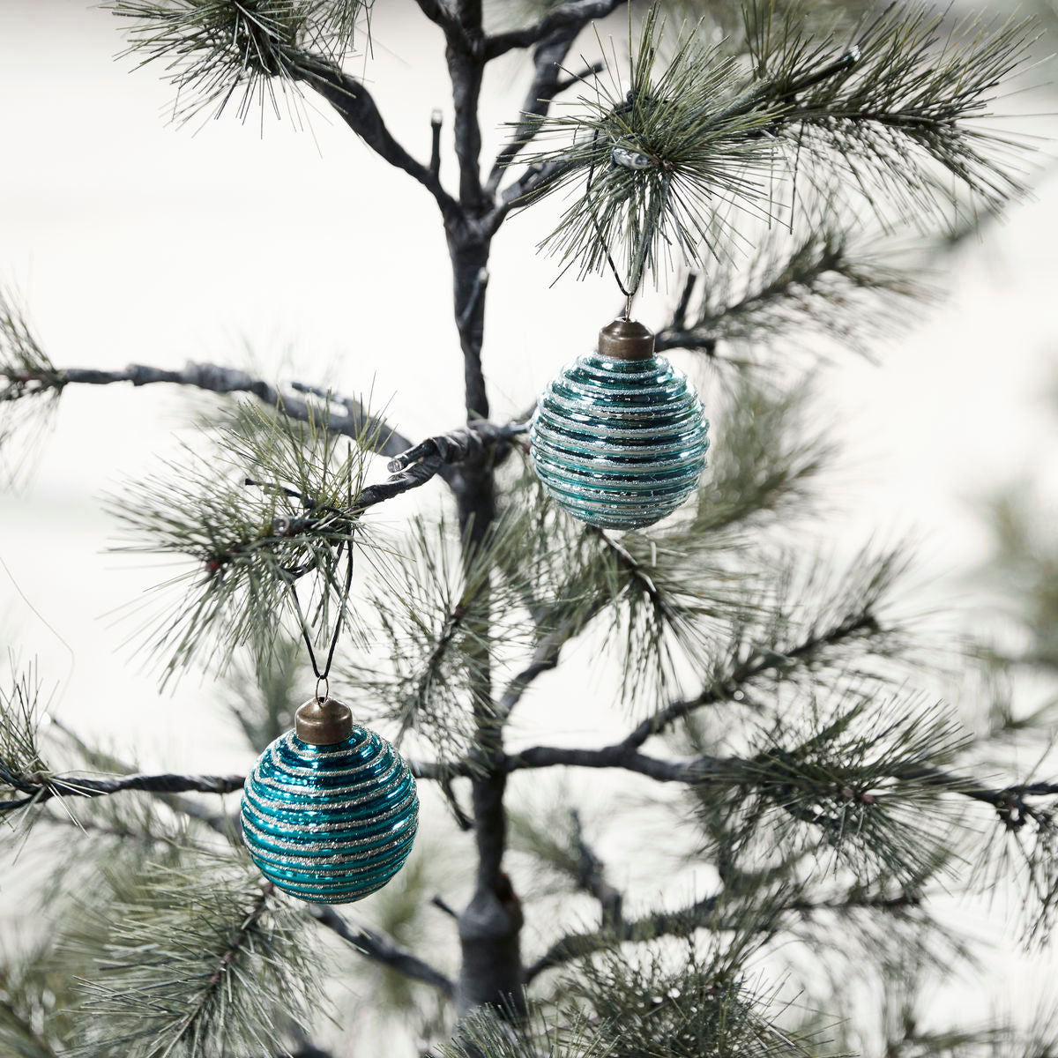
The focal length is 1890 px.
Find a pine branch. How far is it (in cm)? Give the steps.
Pixel: (700, 921)
Opposite edges: (525, 969), (920, 896)
Size in pixels = √((920 − 525)² + (969 − 896)²) = 402 px
Physical size ≈ 16.0 cm
Distance from the camera = focal length × physical size ÷ size in pixels = 1890 × 16.0 ÷ 402 = 75.2 cm
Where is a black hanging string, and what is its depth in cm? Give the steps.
Pixel: (337, 623)
Opposite edges: (317, 699), (343, 540)
Size in pixels = √((343 − 317)² + (699 − 540)²) = 161 px
Physical size ≈ 4.8 cm
Distance from the camera = focal length × physical size ÷ size in pixels = 1890 × 4.8 ÷ 161 = 56.3 cm
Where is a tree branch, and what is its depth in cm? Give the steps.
Pixel: (228, 385)
Opposite edges: (0, 372), (409, 443)
Size in pixels = √((409 − 0)² + (443 − 372)²) = 415 px
Physical size ≈ 15.4 cm
Distance from the camera = focal length × physical size ÷ size in pixels = 1890 × 15.4 ÷ 415 = 70.1 cm
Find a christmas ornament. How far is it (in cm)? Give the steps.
Pixel: (620, 434)
Opposite edges: (612, 527), (629, 319)
Size in pixels = √((629 − 612)² + (527 − 319)²) = 209 px
Physical size ≈ 6.7 cm
Distance from the camera = focal length × physical size ÷ size in pixels = 1890 × 6.7 ÷ 209 = 60.6 cm
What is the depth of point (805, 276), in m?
0.773
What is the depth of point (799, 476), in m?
0.911
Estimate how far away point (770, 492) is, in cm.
90.3
